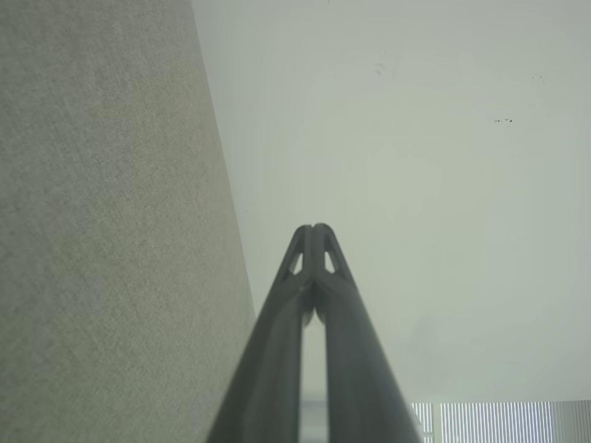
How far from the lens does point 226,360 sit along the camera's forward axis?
413 mm

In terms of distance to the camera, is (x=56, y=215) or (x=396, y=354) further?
(x=396, y=354)

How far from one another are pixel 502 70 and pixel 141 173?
632 millimetres

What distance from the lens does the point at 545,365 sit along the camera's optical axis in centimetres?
83.5

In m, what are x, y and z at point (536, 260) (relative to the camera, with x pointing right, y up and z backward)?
(0.665, -0.110, -0.765)

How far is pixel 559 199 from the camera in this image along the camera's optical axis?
65.7 cm

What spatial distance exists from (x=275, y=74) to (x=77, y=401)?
1.784 feet

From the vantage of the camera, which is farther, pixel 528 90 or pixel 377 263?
pixel 377 263

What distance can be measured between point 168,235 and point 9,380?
14.4cm

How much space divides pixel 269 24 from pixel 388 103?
0.260m

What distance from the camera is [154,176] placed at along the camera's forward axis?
0.255 meters

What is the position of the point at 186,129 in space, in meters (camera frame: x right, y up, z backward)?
(-0.109, 0.093, -0.313)

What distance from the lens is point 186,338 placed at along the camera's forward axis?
30.6 cm

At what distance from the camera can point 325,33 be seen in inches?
20.38

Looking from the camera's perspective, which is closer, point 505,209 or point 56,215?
point 56,215

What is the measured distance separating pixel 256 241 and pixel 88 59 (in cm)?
62.6

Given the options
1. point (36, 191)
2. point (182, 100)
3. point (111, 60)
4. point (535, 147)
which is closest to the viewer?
point (36, 191)

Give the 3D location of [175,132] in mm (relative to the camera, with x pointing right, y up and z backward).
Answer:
(-111, 83, -288)

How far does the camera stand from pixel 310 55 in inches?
21.23

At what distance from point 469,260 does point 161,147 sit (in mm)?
801

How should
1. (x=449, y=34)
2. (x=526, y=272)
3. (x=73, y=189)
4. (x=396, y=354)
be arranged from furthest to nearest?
(x=396, y=354)
(x=526, y=272)
(x=449, y=34)
(x=73, y=189)

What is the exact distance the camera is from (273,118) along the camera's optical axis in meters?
0.609

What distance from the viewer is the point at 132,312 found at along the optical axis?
0.228m
